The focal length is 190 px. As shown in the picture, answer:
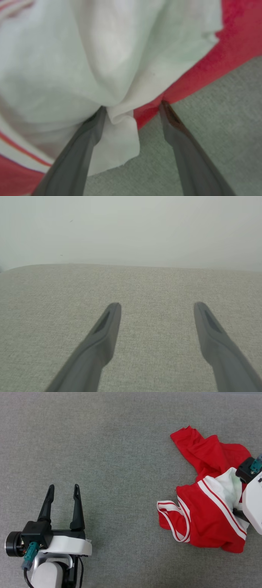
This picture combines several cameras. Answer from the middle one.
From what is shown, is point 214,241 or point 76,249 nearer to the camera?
point 214,241

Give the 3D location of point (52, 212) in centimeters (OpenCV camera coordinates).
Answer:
(-22.7, -23.8, 57.9)

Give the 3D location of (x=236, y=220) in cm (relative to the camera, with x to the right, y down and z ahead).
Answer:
(28.7, -20.5, 46.2)

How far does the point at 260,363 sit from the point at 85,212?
55.8 cm

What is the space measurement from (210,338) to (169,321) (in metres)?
0.16

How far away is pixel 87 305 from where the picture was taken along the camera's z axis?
278 mm

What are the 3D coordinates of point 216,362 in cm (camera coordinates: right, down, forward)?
(3.4, 2.8, 6.8)

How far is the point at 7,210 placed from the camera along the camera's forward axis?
1.991ft

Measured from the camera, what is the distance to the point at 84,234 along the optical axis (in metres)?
0.59

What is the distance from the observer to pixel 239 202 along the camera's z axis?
43.8cm

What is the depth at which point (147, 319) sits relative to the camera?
0.24 metres

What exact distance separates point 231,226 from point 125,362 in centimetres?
47.8

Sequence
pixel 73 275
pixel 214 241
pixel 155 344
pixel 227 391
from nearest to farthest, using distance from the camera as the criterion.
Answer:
pixel 227 391
pixel 155 344
pixel 73 275
pixel 214 241

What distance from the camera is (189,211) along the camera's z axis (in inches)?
18.98

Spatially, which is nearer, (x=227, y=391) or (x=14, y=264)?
(x=227, y=391)

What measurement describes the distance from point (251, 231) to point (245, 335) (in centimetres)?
40.8

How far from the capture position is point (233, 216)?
460 mm

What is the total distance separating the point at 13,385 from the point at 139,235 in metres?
0.47

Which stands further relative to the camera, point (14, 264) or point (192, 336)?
point (14, 264)

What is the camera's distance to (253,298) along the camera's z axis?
0.840 feet

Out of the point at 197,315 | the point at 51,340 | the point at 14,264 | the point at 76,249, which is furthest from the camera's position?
the point at 14,264

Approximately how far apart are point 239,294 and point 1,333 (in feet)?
1.09

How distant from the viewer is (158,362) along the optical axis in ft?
0.60
